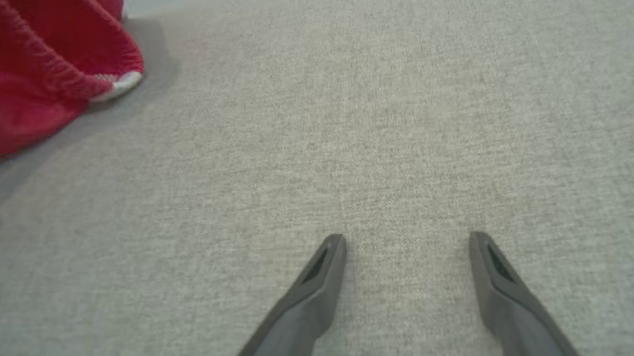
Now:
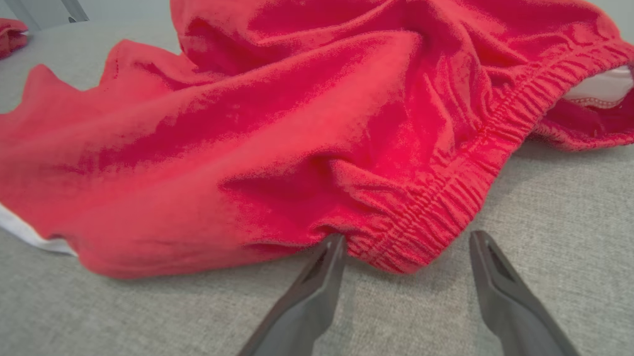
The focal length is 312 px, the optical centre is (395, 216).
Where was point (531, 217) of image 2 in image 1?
[284, 28]
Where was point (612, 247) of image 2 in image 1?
[336, 22]
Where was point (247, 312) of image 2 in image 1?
[92, 140]
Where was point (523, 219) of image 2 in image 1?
[278, 31]
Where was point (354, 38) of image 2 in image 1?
out of view
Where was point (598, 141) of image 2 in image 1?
out of view
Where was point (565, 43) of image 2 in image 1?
out of view
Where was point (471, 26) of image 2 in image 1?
out of view
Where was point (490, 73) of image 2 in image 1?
out of view
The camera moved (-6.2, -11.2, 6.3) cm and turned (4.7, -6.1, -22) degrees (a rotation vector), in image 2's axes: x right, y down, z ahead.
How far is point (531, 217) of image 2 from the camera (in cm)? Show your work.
Same point in image 1: (284, 28)
Lens distortion: small
Without the rotation = (284, 28) rotated by (-4.7, 6.1, 22) degrees = (391, 44)
Disparity in y = 44 - 217 = -173 px
Pixels from centre = 44 - 216 = -172 px
Depth = (focal length · move down - pixels from centre · move ahead) / disparity = (312 · (-11.2) - (-172) · 6.3) / (-173) = (-3494.4 - (-1083.6)) / (-173) = -2410.8 / (-173) = 13.9 cm
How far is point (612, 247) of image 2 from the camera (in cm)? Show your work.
Same point in image 1: (336, 22)
Lens distortion: small
Without the rotation = (336, 22) rotated by (-4.7, 6.1, 22) degrees = (439, 54)
Disparity in y = 54 - 247 = -193 px
Pixels from centre = 54 - 216 = -162 px
Depth = (focal length · move down - pixels from centre · move ahead) / disparity = (312 · (-11.2) - (-162) · 6.3) / (-193) = (-3494.4 - (-1020.6)) / (-193) = -2473.8 / (-193) = 12.8 cm
